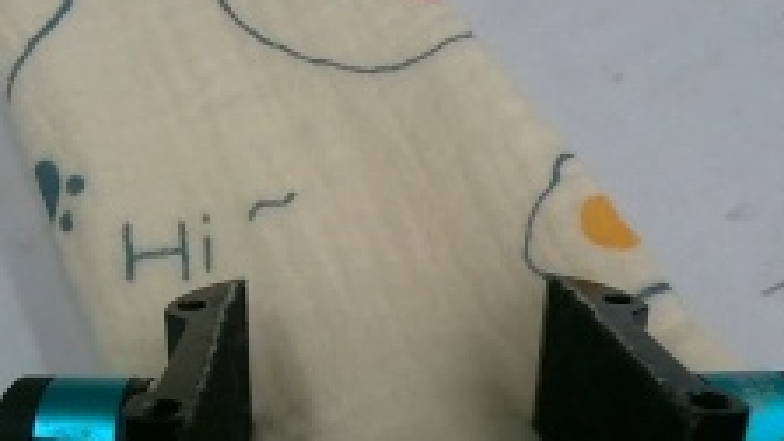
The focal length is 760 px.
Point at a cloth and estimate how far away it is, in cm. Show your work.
Location: (285, 138)
Opposite edges: (77, 286), (521, 106)
Apparent size = sqrt((521 - 77)**2 + (286 - 106)**2) = 479 px
True size ~ 7.6 cm
Distance from the camera = focal length * true size / apparent size = 760 * 7.6 / 479 = 12.1 cm
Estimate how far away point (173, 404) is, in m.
0.071
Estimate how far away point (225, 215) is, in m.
0.119
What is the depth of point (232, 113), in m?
0.132
